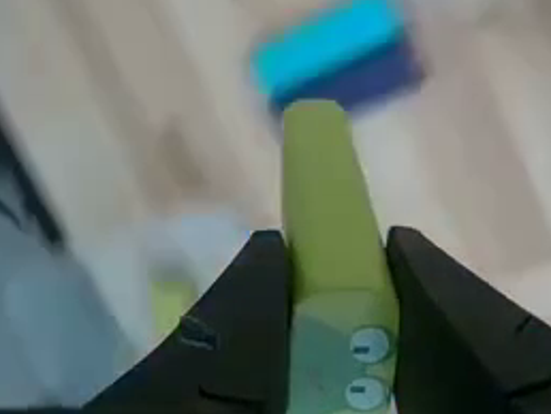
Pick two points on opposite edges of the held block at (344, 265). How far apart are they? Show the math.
True size ≈ 1.3 cm
Edges: (294, 267), (388, 265)
Apparent size = √((388 − 294)² + (267 − 265)²) = 94 px
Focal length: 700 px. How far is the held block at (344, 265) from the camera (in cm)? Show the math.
Depth = focal length × true size ÷ apparent size = 700 × 1.3 ÷ 94 = 9.7 cm
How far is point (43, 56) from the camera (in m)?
0.405
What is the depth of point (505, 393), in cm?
6.2
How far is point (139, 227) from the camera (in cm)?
41.9
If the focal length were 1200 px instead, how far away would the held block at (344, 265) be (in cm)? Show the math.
Depth = focal length × true size ÷ apparent size = 1200 × 1.3 ÷ 94 = 16.6 cm
